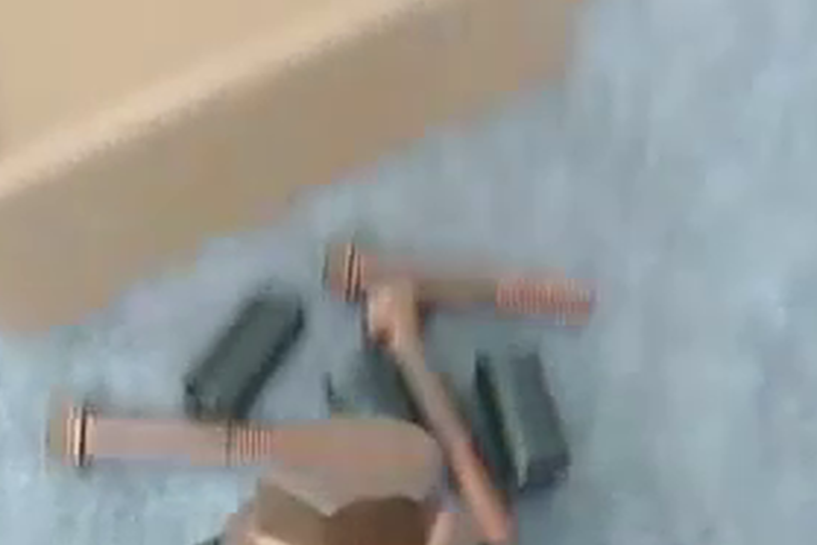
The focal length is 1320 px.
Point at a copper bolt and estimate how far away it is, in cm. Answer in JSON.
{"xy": [355, 268], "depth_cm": 35.7}
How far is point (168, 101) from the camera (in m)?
0.312
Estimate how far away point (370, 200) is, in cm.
38.3
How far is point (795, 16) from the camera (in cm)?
42.2
